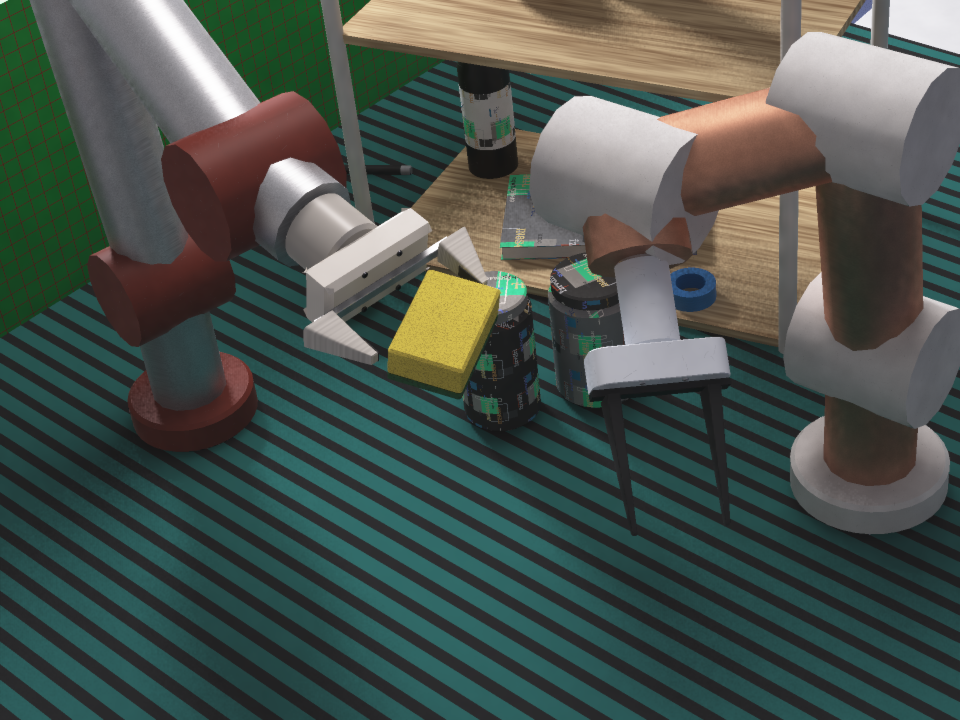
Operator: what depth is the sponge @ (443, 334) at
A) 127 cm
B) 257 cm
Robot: A
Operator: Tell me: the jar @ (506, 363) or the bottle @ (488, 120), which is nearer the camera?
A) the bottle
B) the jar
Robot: B
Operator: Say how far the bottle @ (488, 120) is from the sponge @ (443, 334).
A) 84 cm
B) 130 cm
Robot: A
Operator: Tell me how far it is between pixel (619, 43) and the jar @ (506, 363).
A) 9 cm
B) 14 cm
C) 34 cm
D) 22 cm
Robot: C
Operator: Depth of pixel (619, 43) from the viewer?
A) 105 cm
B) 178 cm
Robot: B
